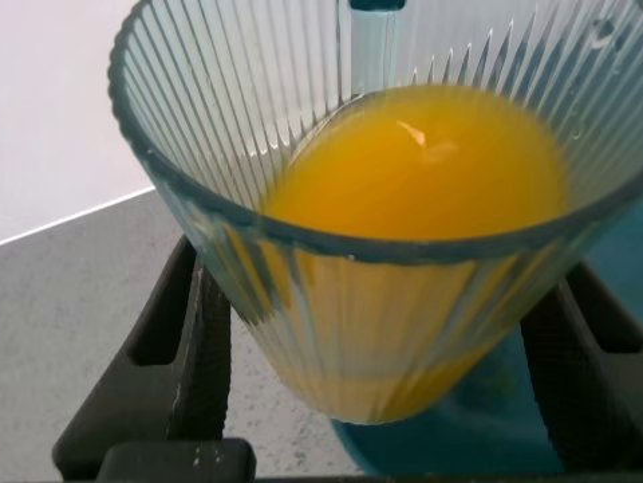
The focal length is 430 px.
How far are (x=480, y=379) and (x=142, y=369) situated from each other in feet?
0.684

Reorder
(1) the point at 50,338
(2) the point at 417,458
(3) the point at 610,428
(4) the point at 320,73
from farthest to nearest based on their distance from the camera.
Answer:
1. (1) the point at 50,338
2. (2) the point at 417,458
3. (4) the point at 320,73
4. (3) the point at 610,428

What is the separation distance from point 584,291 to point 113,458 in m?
0.089

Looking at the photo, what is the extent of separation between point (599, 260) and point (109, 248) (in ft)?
1.555

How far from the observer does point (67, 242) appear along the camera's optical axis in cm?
54.4

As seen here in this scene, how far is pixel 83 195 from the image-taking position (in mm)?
528

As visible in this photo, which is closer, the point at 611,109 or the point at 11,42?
the point at 611,109

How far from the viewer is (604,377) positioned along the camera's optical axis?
7.2cm

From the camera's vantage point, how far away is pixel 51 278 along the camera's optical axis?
1.731 feet

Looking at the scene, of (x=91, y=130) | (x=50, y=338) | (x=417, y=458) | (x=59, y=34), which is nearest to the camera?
(x=417, y=458)

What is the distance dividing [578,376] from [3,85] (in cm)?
47.6

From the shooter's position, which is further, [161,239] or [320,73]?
[161,239]

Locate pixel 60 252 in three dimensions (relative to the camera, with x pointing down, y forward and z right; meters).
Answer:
(0.014, 0.542, -0.322)

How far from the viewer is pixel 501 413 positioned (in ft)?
0.739

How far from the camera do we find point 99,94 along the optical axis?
390mm

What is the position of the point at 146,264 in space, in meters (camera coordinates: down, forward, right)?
(0.024, 0.450, -0.180)

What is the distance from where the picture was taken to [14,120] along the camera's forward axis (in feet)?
1.383

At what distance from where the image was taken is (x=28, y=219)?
1.904 ft

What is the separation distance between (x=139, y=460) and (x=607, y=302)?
0.286 ft

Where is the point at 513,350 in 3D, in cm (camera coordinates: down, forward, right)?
(6.3, 24.4, 11.1)

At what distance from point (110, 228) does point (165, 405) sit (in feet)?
1.624

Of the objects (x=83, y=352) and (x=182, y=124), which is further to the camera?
(x=83, y=352)

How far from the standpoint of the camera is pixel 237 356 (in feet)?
1.136
